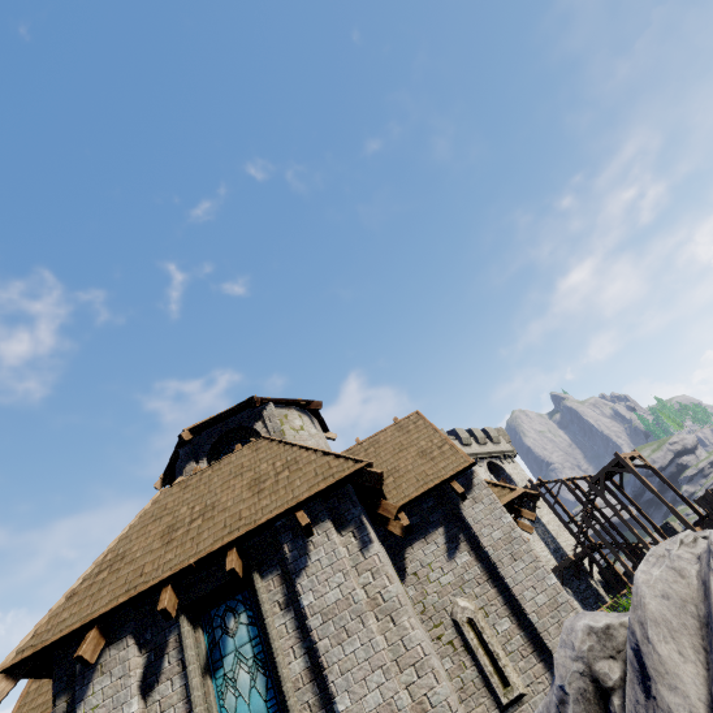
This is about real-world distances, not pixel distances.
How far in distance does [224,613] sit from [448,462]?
619 centimetres

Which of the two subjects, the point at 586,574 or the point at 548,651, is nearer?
the point at 548,651

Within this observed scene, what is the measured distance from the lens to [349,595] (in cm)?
706

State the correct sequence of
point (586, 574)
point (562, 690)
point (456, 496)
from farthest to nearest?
point (586, 574) → point (456, 496) → point (562, 690)

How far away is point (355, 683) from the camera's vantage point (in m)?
6.32

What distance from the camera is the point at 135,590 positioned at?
7.68 meters

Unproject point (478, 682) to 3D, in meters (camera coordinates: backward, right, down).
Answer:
(-8.45, 2.49, 6.73)

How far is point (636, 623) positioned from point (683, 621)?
0.54 m

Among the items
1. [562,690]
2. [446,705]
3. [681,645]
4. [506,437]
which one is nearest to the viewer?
[681,645]

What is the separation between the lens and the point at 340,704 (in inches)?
244

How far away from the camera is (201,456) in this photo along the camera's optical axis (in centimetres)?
1409

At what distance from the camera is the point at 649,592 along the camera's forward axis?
516cm

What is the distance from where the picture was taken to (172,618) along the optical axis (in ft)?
23.6

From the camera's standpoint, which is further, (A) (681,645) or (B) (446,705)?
(B) (446,705)

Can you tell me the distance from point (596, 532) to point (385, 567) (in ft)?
97.8

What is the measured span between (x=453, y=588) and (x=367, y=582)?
132 inches

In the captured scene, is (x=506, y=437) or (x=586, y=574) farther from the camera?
(x=506, y=437)

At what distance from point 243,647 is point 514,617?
5647 millimetres

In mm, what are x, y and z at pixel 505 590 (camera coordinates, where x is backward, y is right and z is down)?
(-9302, 3365, 5378)

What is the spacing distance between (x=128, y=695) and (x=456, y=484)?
7391mm

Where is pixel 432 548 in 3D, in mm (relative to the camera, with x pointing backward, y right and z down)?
(-10151, 1877, 4821)

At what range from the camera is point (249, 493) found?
29.5 feet

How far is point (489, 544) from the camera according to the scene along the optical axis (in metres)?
9.73
